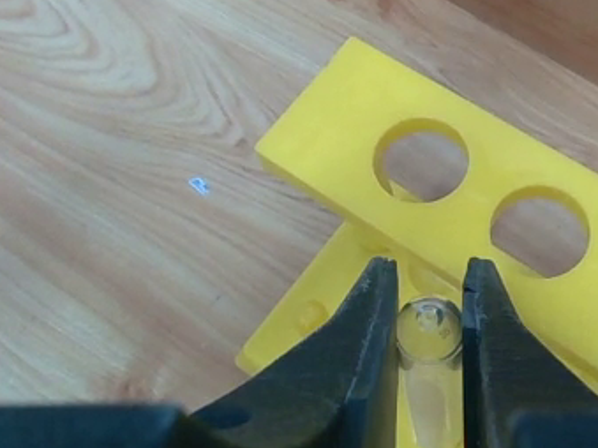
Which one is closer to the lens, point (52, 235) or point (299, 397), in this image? point (299, 397)
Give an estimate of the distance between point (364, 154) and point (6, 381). 6.2 inches
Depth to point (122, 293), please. 10.8 inches
